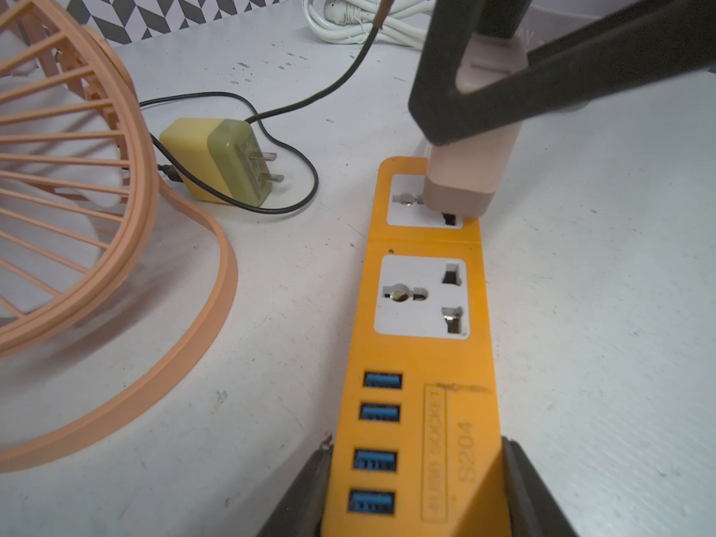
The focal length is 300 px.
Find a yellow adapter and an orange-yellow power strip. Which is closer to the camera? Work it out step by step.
Yellow adapter: pixel (215, 146), depth: about 17.3 cm
Orange-yellow power strip: pixel (418, 448), depth: about 9.0 cm
Comparison: 9.0 < 17.3
Answer: orange-yellow power strip
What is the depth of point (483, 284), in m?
0.119
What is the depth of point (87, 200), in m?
0.137
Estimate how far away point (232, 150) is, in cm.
17.6
